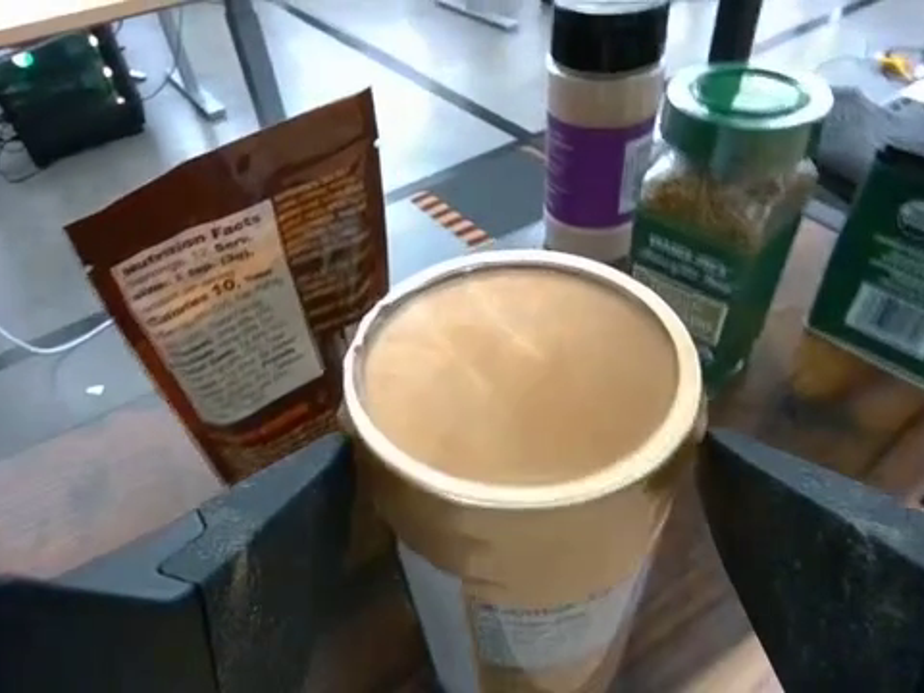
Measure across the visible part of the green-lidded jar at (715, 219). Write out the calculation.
Real size ~ 4.9 cm
Endpoints: (640, 199), (792, 240)
Size in pixels = sqrt((792 - 640)**2 + (240 - 199)**2) = 157 px
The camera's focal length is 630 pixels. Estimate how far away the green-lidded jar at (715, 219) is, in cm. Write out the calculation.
Depth = focal length * real size / size in pixels = 630 * 4.9 / 157 = 19.7 cm
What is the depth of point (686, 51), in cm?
273.6
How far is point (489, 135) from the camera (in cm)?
238.0
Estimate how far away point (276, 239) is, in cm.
15.9
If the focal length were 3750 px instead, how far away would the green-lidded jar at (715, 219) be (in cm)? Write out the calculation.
Depth = focal length * real size / size in pixels = 3750 * 4.9 / 157 = 117.0 cm
